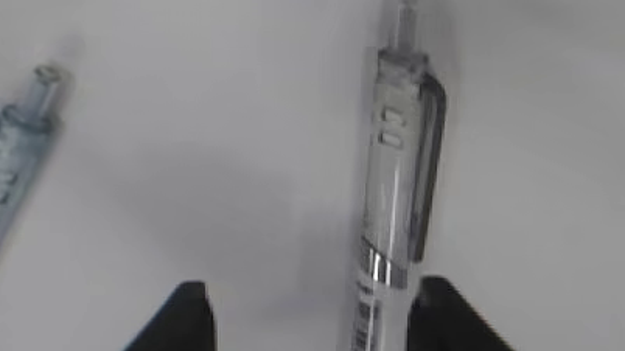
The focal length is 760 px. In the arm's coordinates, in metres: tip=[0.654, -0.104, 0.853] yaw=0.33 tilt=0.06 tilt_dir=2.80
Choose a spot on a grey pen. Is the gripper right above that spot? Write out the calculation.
Grey pen: pixel (409, 97)
Going straight down, the gripper lands at: (312, 161)
Error right in the image ~ 0.020 m
Error up in the image ~ 0.018 m
Image right, in the arm's axes = (cos(yaw), sin(yaw)) = (cos(0.33), sin(0.33)) = (0.946, 0.324)
Image up, in the arm's axes = (-sin(yaw), cos(yaw)) = (-0.324, 0.946)
Move = error right * image right + error up * image up = 0.020 * (0.946, 0.324) + 0.018 * (-0.324, 0.946) = (0.013, 0.024) m
Goal = tip + move = (0.654, -0.104) + (0.013, 0.024) = (0.667, -0.080) m
Length of the move = sqrt(0.013**2 + 0.024**2) = 0.027 m
Lined up (within 0.02 m)? 0.027 >= 0.02, so no
